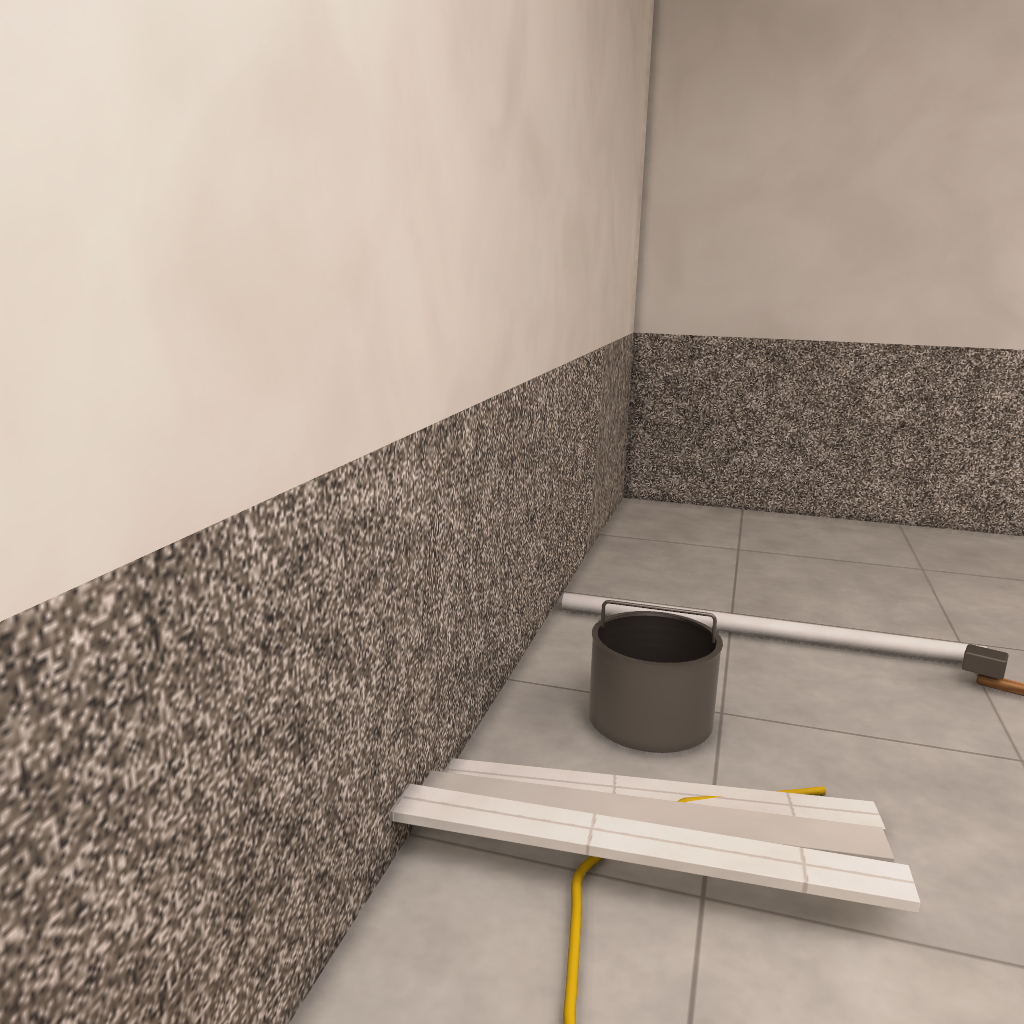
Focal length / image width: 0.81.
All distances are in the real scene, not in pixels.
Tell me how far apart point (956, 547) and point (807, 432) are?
689 mm

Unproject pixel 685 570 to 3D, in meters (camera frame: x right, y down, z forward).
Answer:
(0.572, 0.193, 2.772)

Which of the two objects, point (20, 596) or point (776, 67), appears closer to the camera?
point (20, 596)

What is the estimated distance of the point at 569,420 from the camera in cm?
239.9

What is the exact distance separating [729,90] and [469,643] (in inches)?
97.29

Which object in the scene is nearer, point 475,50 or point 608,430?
point 475,50

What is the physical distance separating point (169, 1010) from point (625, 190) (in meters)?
2.726

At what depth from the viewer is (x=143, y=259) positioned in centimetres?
69.9

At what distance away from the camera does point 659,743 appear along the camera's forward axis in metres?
1.712

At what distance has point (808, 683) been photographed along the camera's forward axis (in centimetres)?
203.0

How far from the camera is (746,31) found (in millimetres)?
3039

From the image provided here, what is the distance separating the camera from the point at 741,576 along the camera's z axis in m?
2.730

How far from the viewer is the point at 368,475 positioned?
3.796ft

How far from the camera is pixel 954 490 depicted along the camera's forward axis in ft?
10.663

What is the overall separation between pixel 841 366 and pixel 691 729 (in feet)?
6.691

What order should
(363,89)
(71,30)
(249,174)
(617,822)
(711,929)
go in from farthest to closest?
(617,822) > (711,929) > (363,89) > (249,174) > (71,30)

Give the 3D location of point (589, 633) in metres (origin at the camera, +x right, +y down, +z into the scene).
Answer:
(0.210, 0.329, 2.278)

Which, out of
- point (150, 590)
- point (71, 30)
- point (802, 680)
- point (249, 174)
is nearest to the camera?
point (71, 30)

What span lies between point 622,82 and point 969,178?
4.310ft

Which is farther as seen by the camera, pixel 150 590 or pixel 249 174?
pixel 249 174

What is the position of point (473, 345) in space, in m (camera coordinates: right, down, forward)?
(-0.070, -0.302, 1.528)

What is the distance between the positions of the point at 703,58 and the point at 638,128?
1.248 ft

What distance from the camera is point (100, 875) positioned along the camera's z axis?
72.3cm
